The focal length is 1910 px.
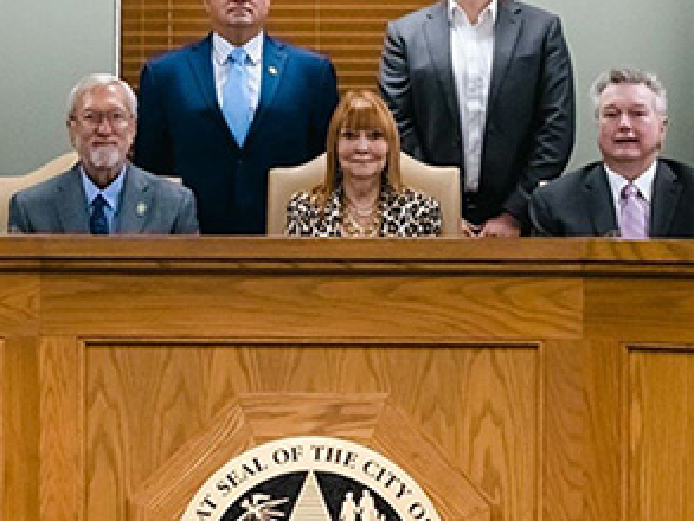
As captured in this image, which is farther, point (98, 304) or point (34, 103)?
point (34, 103)

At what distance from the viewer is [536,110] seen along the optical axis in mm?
4988

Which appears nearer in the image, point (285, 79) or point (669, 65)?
point (285, 79)

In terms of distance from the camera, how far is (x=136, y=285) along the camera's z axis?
3.14 meters

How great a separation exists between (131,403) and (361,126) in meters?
1.29

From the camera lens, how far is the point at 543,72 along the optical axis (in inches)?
196

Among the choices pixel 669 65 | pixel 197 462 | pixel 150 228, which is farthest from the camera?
pixel 669 65

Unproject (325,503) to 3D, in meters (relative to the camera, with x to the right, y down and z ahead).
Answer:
(-0.03, 0.39, 3.07)

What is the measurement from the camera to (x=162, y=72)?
4.92 meters

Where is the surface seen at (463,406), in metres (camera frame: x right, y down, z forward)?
(0.19, 0.24, 3.11)

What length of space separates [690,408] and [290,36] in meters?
3.49

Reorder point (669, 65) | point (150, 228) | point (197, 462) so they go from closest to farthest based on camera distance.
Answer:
point (197, 462) < point (150, 228) < point (669, 65)

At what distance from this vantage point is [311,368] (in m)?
3.11

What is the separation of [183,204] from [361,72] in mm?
2170

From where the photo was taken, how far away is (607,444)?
3093 mm

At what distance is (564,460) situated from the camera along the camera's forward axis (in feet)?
10.2

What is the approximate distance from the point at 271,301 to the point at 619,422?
60 cm

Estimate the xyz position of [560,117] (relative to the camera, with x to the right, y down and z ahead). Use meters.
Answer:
(0.55, -0.37, 4.94)

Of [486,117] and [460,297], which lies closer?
[460,297]

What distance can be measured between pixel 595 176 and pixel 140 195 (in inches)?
39.7

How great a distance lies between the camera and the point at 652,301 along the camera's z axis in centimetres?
308

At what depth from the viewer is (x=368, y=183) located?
14.0ft

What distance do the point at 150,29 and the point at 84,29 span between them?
8.6 inches
